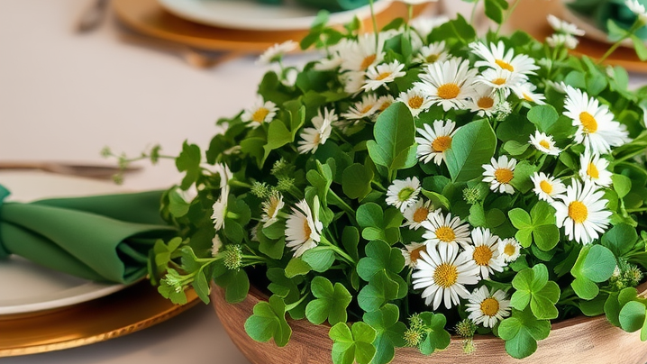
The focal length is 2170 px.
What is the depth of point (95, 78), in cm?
209.4
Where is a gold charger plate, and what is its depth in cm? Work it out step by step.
Location: (211, 38)
Edges: (117, 19), (423, 11)
Size in the image = √((423 − 117)² + (19 − 11)²) = 306 px
Real size ≈ 31.2 cm
Depth = focal length × real size / size in the image = 2170 × 31.2 / 306 = 221.3 cm
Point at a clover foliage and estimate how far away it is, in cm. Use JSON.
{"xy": [445, 189], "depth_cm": 134.6}
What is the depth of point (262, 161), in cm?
140.5
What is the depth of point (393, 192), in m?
1.345
